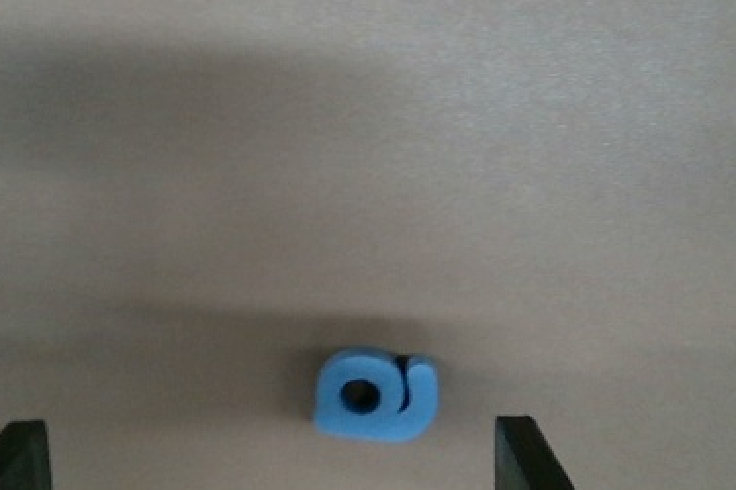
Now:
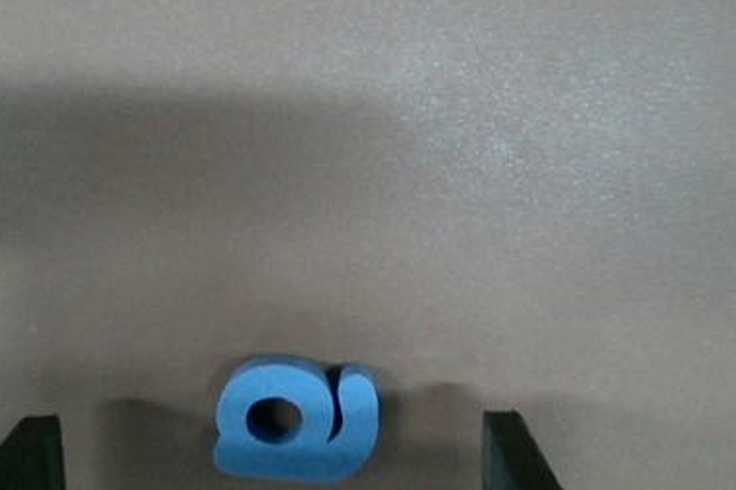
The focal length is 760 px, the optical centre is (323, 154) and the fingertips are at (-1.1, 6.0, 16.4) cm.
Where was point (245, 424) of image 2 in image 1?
[338, 399]
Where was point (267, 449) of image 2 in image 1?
[354, 417]
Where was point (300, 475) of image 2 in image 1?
[379, 436]
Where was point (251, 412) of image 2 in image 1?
[342, 391]
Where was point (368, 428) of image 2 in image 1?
[430, 403]
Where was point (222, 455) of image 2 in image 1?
[320, 421]
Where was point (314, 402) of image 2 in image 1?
[389, 384]
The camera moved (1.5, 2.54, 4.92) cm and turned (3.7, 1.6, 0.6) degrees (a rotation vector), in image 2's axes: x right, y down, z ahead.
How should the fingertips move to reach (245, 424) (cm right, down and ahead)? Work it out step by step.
In image 1: (338, 399)
Lens distortion: small
Corrected for the turn = (338, 399) rotated by (-3.7, -1.6, -0.6) degrees = (320, 454)
Parallax in x = 320 - 245 = 75 px
Pixels from centre = 320 - 323 = -3 px
Depth = (focal length * move right - pixels from centre * move ahead) / parallax = (760 * 1.5 - (-3) * 4.92) / 75 = (1140 - (-14.76)) / 75 = 1154.76 / 75 = 15.4 cm
Right of the camera = (x - centre x) * depth / focal length = (245 - 323) * 15.4 / 760 = -1.6 cm
Down from the camera = (y - centre y) * depth / focal length = (424 - 154) * 15.4 / 760 = 5.5 cm
From the fingertips = (right, down, depth) - fingertips = (-1.6, 5.5, 15.4) - (-1.1, 6.0, 16.4) = (-0.5, -0.5, -1.0) cm
Would the fingertips close on that exact spot? yes
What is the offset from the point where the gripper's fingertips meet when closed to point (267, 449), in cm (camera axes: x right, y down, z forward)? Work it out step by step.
In image 1: (354, 417)
Lens distortion: small
Corrected for the turn = (354, 417) rotated by (-3.7, -1.6, -0.6) degrees = (336, 473)
Parallax in x = 336 - 267 = 69 px
Pixels from centre = 336 - 323 = 13 px
Depth = (focal length * move right - pixels from centre * move ahead) / parallax = (760 * 1.5 - 13 * 4.92) / 69 = (1140 - 63.96) / 69 = 1076.04 / 69 = 15.6 cm
Right of the camera = (x - centre x) * depth / focal length = (267 - 323) * 15.6 / 760 = -1.1 cm
Down from the camera = (y - centre y) * depth / focal length = (449 - 154) * 15.6 / 760 = 6.1 cm
From the fingertips = (right, down, depth) - fingertips = (-1.1, 6.1, 15.6) - (-1.1, 6.0, 16.4) = (0.0, 0.1, -0.8) cm
Would the fingertips close on that exact spot? yes
